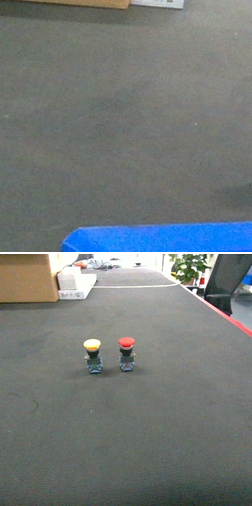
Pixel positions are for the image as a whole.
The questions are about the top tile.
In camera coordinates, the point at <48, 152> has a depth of 57.6 cm.
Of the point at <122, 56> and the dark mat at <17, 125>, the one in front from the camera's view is the dark mat at <17, 125>.
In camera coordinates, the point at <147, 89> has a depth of 74.7 cm.
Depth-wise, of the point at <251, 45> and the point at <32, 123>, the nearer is the point at <32, 123>.
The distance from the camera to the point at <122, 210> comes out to 48.0 cm.
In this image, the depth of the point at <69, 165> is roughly 55.1 cm.
